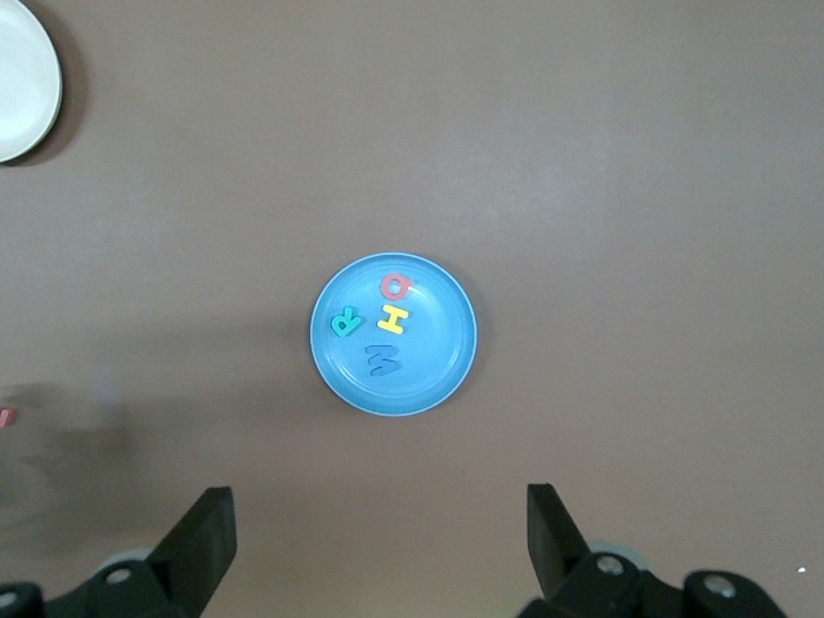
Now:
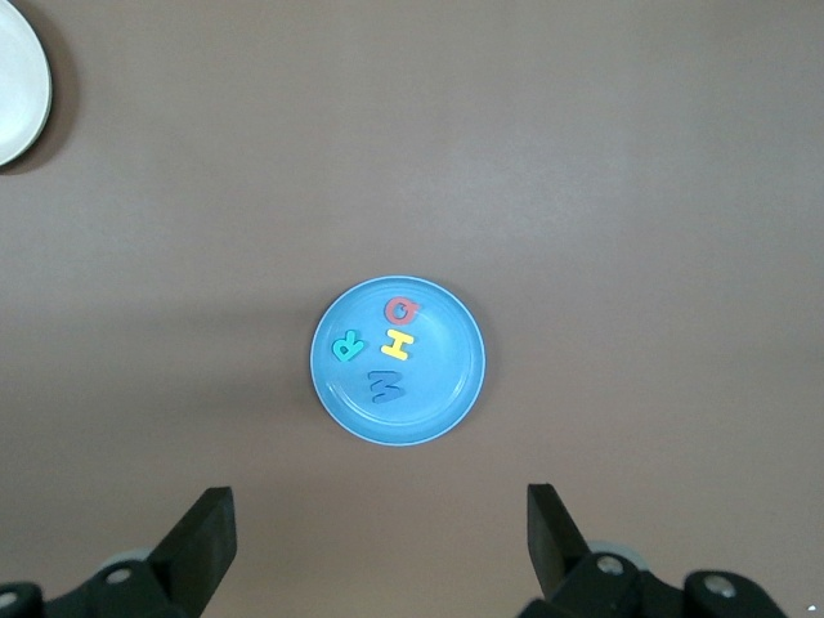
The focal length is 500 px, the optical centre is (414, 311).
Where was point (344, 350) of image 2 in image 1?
[342, 326]
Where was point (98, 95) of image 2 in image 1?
[105, 89]
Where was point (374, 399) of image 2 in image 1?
[371, 373]
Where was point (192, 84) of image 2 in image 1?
[193, 75]
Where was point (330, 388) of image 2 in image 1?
[330, 362]
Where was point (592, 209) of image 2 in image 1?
[577, 185]
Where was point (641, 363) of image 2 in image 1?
[629, 333]
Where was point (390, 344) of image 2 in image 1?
[386, 319]
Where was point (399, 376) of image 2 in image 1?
[395, 350]
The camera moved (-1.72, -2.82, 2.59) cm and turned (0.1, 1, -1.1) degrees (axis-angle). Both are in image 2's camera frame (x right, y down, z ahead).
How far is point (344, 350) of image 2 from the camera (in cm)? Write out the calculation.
Same point in image 1: (342, 326)
Lens distortion: small
Corrected for the turn = (342, 326) rotated by (-0.1, -1, 1.1) degrees = (333, 325)
Disparity in y = 325 - 350 = -25 px
Pixels from centre = 325 - 311 = 14 px
Depth = (focal length · move down - pixels from centre · move ahead) / disparity = (500 · (-2.82) - 14 · 2.59) / (-25) = (-1410 - 36.26) / (-25) = -1446.26 / (-25) = 57.9 cm
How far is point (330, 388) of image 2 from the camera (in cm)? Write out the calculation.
Same point in image 1: (330, 362)
Lens distortion: small
Corrected for the turn = (330, 362) rotated by (-0.1, -1, 1.1) degrees = (320, 361)
Disparity in y = 361 - 388 = -27 px
Pixels from centre = 361 - 311 = 50 px
Depth = (focal length · move down - pixels from centre · move ahead) / disparity = (500 · (-2.82) - 50 · 2.59) / (-27) = (-1410 - 129.5) / (-27) = -1539.5 / (-27) = 57.0 cm
